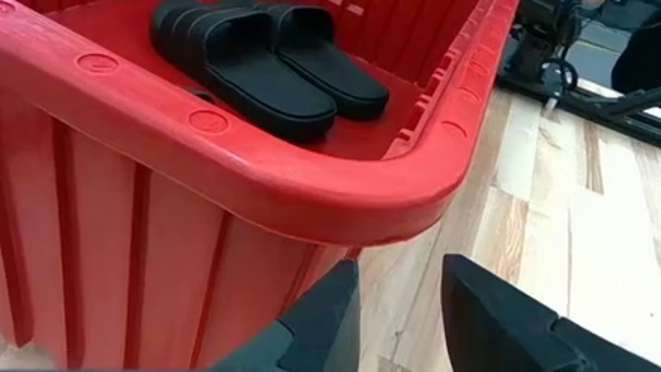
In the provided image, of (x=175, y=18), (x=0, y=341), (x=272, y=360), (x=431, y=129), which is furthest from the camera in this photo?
(x=175, y=18)

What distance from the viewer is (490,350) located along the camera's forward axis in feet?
0.245

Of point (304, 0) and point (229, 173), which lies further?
point (304, 0)

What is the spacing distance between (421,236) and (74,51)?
34.8cm

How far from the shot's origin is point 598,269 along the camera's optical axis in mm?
448

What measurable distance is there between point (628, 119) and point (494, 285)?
77.7 centimetres

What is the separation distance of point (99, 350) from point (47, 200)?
0.297 ft

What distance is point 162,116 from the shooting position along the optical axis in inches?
4.39

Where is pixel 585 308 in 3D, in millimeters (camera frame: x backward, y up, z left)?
(-403, -106, -220)

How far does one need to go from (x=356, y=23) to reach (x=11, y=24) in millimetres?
540

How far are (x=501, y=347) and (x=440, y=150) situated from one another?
8.2 cm

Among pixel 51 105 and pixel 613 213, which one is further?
pixel 613 213

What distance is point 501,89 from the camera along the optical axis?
74.7 centimetres

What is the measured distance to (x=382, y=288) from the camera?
371 millimetres

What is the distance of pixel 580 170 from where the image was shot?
0.595 m

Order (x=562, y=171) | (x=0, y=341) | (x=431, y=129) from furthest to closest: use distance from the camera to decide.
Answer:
(x=562, y=171)
(x=0, y=341)
(x=431, y=129)

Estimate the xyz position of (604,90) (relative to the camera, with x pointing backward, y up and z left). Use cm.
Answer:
(-76.8, 15.6, -45.0)

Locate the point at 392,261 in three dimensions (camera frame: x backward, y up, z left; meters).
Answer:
(-0.397, -0.063, -0.052)

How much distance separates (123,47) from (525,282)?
449 mm

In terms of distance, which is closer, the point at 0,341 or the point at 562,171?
the point at 0,341

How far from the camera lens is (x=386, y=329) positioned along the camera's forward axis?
0.342 metres

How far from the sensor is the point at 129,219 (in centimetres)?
16.0

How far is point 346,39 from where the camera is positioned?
642 mm
